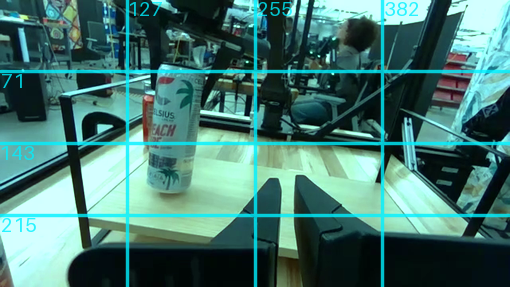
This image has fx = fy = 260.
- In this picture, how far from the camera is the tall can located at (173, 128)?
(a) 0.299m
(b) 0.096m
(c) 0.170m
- a
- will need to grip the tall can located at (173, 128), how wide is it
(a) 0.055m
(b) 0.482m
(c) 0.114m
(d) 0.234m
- a
